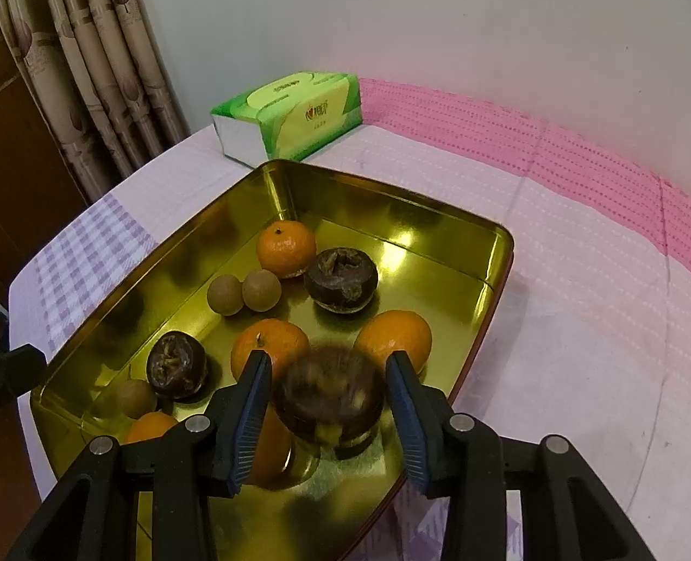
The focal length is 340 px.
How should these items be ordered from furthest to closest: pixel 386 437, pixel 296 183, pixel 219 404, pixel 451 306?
pixel 296 183
pixel 451 306
pixel 386 437
pixel 219 404

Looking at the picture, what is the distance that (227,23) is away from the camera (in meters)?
0.560

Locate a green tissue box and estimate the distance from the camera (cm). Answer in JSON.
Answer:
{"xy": [288, 123], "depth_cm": 30.5}

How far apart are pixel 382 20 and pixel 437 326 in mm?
470

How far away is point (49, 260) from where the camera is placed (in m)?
0.302

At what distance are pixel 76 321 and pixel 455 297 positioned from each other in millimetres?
320

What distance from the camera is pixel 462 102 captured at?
16.25 inches

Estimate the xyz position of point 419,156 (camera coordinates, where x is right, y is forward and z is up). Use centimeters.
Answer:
(7.9, 33.0, 13.0)

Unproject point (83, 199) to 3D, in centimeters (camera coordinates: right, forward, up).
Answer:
(-93.4, 90.1, 28.8)

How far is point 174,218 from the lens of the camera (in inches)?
12.04

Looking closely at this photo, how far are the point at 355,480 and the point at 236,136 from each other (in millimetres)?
335

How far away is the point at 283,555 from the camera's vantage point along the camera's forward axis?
0.403 ft

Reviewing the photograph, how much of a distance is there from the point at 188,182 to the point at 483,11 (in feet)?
1.432

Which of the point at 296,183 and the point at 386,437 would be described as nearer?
the point at 386,437

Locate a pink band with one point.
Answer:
(573, 161)

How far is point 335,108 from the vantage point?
0.341m

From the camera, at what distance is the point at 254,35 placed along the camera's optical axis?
0.553 meters

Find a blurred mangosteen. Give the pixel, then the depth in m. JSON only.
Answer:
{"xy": [329, 394], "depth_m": 0.105}

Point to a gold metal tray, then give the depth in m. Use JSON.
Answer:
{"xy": [199, 237], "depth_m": 0.222}

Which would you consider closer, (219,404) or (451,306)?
(219,404)

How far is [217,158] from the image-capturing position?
375 millimetres
